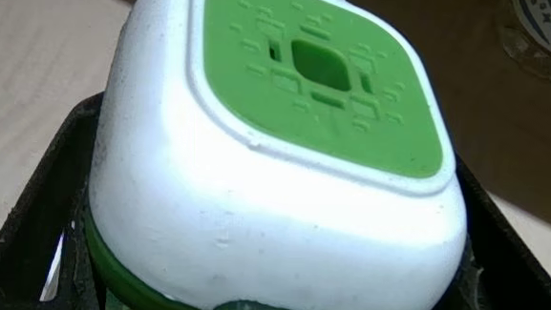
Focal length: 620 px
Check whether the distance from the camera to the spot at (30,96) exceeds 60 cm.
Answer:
Nope.
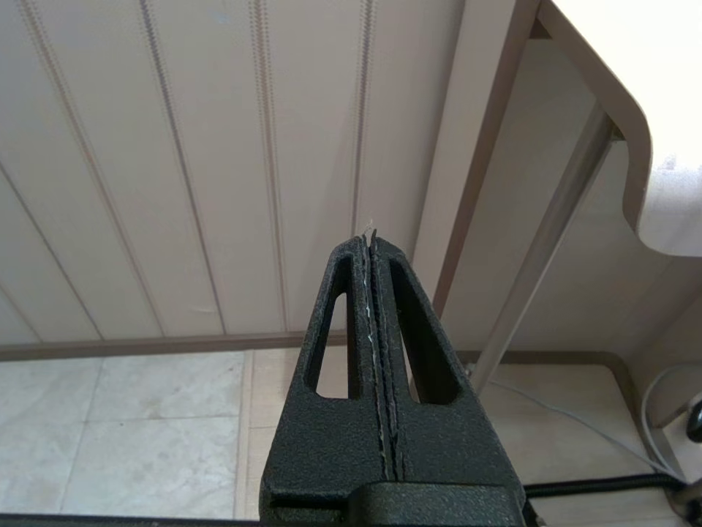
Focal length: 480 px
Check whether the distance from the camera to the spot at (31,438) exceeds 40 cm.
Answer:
Yep.
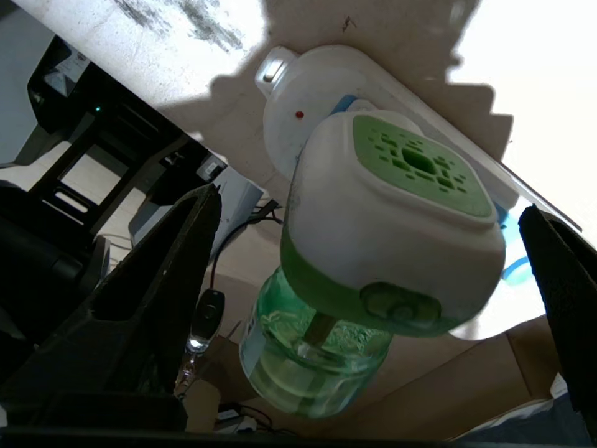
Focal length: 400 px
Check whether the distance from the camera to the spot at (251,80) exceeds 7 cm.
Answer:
Yep.
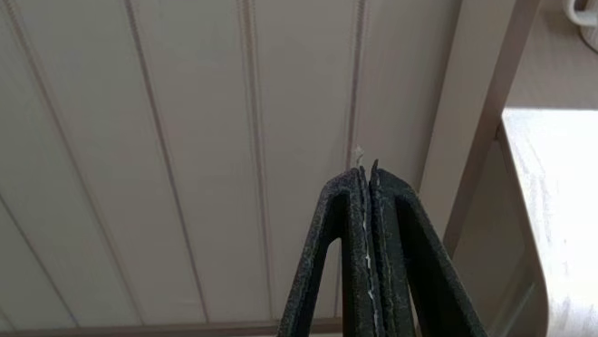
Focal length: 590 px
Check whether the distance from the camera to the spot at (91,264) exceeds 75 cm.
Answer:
Yep.
